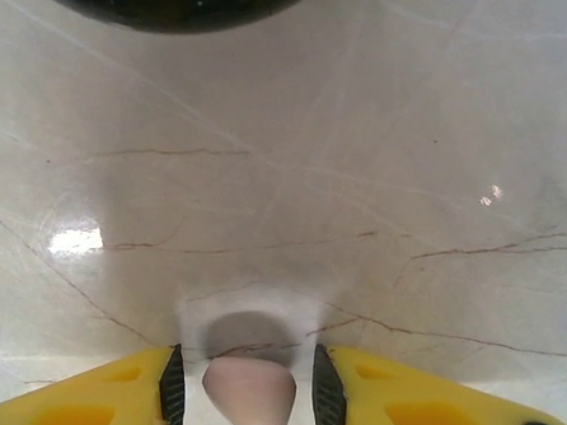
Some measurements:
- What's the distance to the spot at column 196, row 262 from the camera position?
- 0.08 m.
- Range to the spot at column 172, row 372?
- 0.08 m.
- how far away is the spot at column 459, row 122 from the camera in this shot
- 0.07 m.
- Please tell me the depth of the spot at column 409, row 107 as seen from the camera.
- 0.07 m.
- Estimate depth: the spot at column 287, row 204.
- 0.08 m.
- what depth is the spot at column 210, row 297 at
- 0.09 m.
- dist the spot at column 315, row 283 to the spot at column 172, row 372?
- 0.03 m.
